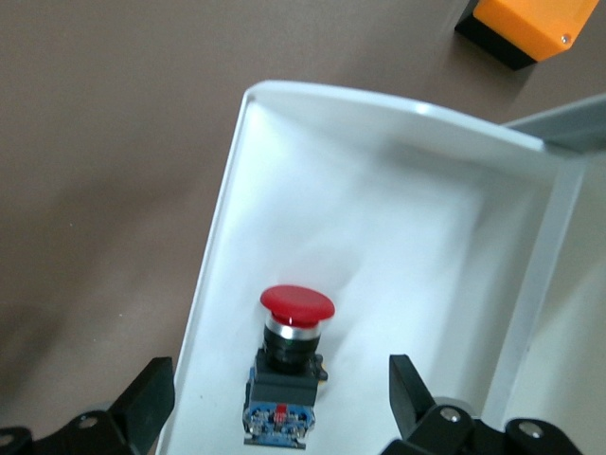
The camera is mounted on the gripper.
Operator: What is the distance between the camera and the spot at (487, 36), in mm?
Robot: 324 millimeters.
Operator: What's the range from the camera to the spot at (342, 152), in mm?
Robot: 202 millimeters.
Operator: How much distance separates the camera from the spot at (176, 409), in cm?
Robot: 21.1 centimeters.
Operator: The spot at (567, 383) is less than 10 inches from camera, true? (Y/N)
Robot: Y.
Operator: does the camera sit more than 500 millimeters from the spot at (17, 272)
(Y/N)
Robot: N.
